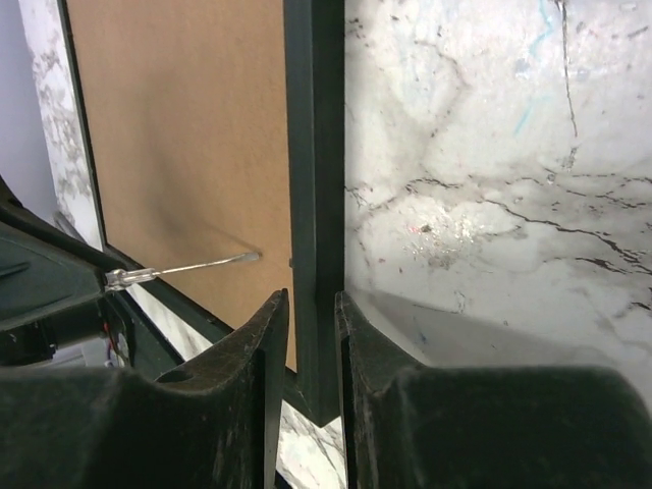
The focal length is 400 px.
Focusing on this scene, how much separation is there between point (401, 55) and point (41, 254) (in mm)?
180

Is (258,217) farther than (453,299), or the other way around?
(258,217)

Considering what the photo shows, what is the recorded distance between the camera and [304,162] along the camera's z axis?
0.145m

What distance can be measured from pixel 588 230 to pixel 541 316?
0.086ft

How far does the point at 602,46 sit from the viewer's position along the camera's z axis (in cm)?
8.5

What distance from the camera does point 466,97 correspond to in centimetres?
11.0

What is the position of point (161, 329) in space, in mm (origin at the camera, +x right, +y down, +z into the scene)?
(-154, 75, 365)

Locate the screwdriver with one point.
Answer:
(182, 269)

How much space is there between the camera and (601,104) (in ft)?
0.286

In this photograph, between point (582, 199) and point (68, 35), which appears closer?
point (582, 199)

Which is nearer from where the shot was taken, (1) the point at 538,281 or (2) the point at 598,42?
(2) the point at 598,42

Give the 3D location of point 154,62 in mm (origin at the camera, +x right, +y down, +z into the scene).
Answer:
(-103, -109, 234)

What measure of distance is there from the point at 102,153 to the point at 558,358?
1.230ft

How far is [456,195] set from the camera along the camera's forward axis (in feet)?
0.387

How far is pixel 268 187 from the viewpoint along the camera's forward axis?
0.566 ft

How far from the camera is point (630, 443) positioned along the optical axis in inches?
1.18

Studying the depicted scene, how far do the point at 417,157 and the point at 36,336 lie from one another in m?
0.487

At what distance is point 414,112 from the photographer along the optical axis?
0.123m
